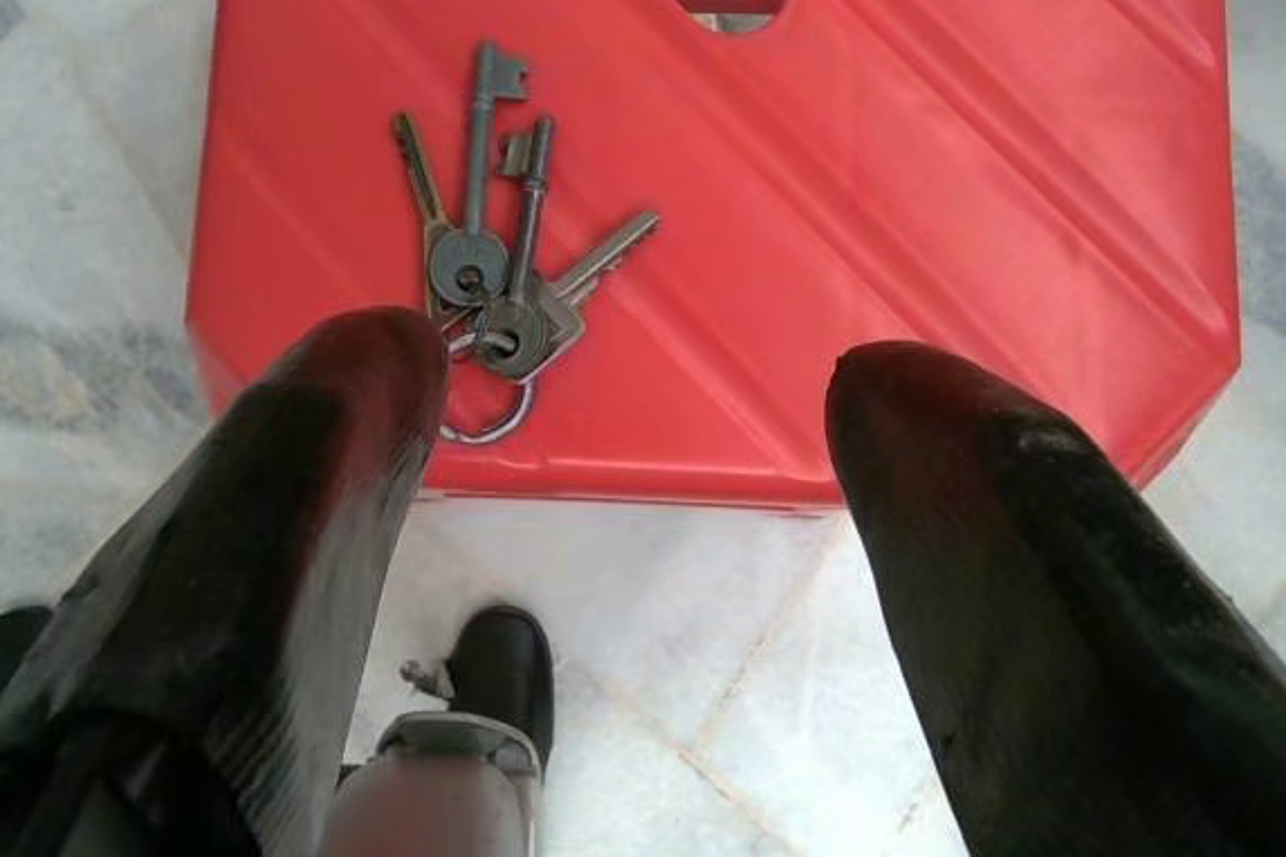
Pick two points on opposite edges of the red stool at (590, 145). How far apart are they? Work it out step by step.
Real span: about 25.6 cm
Edges: (205, 145), (1228, 145)
Apparent span = 1228 - 205 = 1023 px
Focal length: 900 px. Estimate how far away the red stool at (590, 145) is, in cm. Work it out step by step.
Depth = focal length * real span / apparent span = 900 * 25.6 / 1023 = 22.5 cm
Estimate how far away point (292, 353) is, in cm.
8.3
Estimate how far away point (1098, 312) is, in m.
0.219
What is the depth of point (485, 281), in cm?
21.1
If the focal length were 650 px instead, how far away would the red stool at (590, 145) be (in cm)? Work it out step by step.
Depth = focal length * real span / apparent span = 650 * 25.6 / 1023 = 16.3 cm
